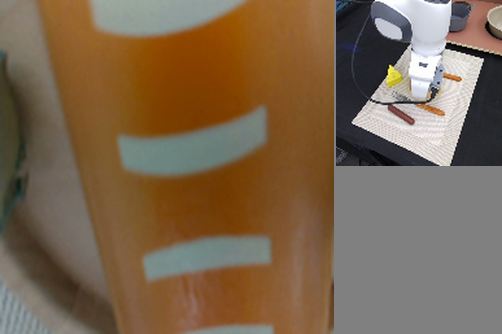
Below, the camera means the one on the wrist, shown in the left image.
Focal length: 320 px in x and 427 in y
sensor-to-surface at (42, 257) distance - 3 inches
